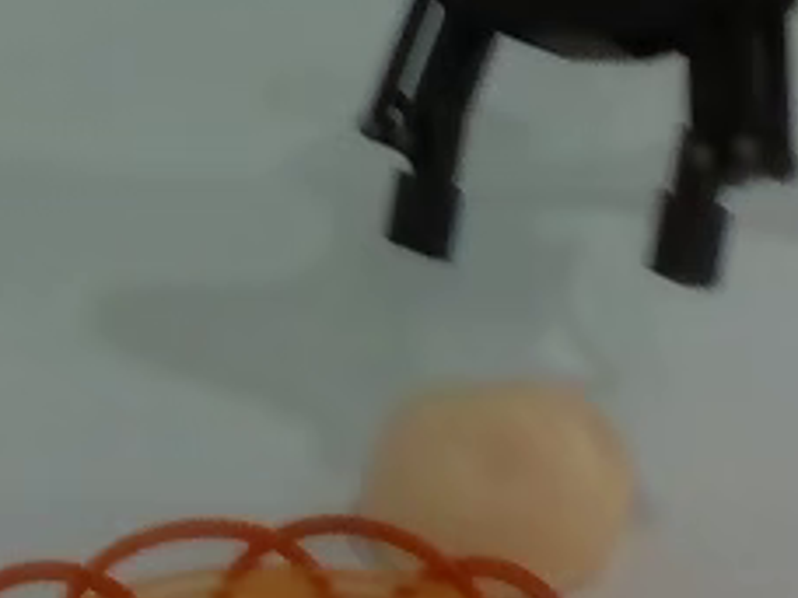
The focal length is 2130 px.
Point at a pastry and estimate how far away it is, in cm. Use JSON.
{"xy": [505, 473], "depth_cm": 47.6}
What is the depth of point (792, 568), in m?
0.490
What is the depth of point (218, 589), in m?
0.409
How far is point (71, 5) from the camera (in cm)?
91.2
